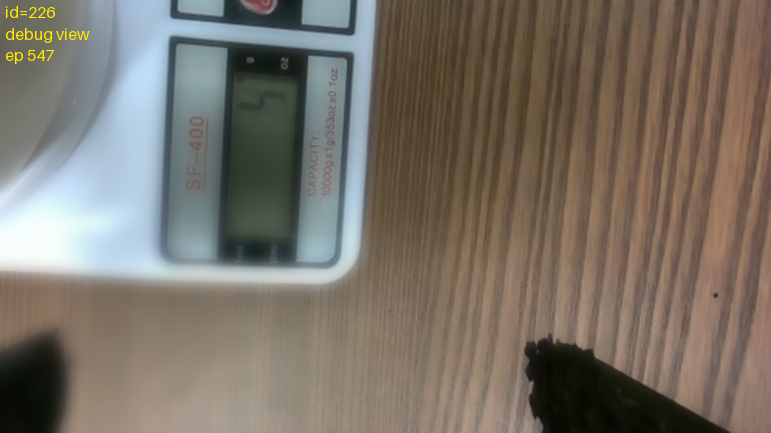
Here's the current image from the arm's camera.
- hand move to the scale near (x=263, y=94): Left: 14mm, up: 30mm and forward: 79mm
